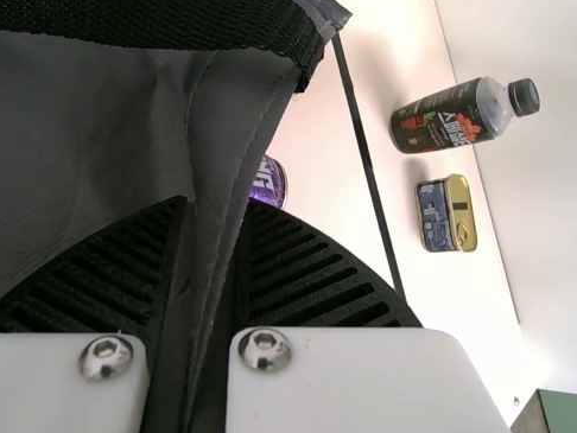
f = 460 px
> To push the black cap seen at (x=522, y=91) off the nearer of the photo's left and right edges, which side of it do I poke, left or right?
Left
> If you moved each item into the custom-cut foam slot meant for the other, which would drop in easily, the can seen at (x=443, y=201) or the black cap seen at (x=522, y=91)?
The black cap
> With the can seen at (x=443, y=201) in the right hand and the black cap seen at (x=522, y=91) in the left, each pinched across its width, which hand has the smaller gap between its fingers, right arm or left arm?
Left arm
